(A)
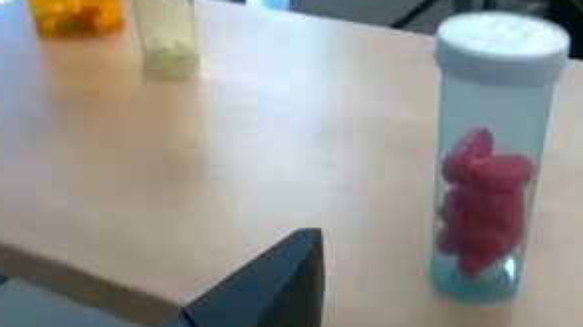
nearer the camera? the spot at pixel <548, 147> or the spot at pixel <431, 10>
The spot at pixel <548, 147>.
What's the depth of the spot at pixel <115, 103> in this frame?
249 mm.
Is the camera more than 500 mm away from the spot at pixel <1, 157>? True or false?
False.
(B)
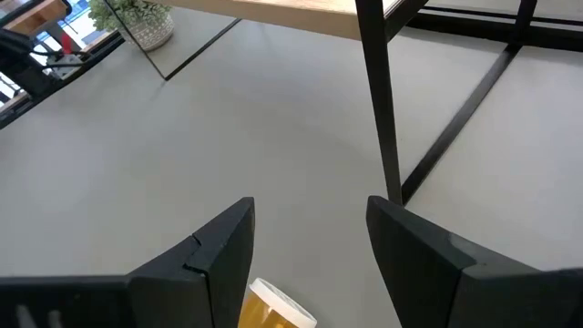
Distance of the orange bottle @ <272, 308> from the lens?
171 mm.
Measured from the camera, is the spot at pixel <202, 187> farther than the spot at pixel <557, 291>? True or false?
True.
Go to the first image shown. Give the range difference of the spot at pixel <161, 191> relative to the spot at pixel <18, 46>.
-106 mm.
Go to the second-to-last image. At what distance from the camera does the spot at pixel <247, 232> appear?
177 mm.
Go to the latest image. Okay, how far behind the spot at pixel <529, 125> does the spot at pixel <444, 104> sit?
38 mm.
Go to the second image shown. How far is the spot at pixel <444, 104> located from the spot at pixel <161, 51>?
485 mm.
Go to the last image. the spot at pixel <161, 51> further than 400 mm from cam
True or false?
True.
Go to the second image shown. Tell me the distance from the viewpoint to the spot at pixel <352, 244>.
219 mm.
